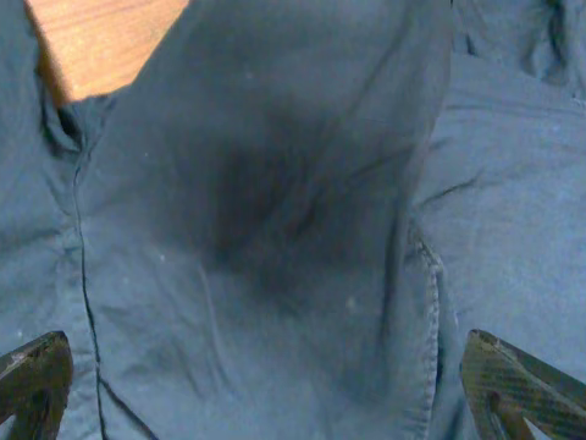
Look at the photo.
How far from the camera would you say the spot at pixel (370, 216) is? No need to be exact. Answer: about 270 mm
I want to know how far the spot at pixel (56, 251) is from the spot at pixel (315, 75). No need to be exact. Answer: about 222 mm
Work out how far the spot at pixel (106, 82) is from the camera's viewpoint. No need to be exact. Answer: about 304 mm
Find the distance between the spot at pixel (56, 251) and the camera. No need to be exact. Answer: about 267 mm
